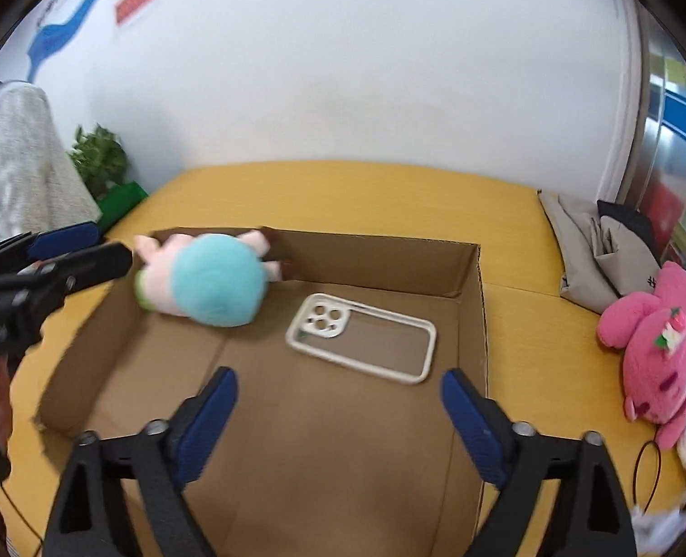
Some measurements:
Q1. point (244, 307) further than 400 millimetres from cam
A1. nope

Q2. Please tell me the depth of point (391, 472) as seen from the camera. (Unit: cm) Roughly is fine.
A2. approximately 19 centimetres

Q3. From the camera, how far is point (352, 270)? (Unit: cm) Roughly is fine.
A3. approximately 32 centimetres

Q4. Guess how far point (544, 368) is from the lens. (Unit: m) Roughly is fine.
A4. approximately 0.24 metres

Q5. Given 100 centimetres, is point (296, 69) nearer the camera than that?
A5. yep

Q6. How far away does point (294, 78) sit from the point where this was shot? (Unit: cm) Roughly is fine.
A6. approximately 53 centimetres

